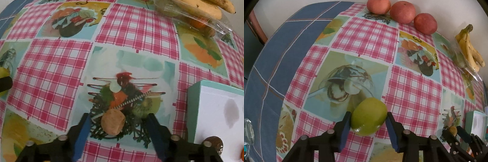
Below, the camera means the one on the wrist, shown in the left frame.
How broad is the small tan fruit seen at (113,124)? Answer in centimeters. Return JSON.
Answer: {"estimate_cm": 2.5}
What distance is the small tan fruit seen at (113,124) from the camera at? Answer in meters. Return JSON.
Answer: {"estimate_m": 0.101}
